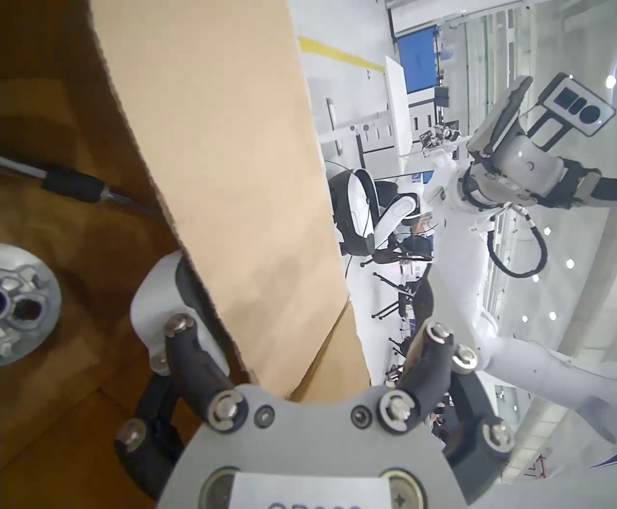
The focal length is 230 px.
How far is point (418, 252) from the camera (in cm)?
266.6
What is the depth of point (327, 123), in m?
2.052
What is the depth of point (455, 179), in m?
0.302
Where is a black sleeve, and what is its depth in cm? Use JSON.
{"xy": [72, 187], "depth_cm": 14.6}
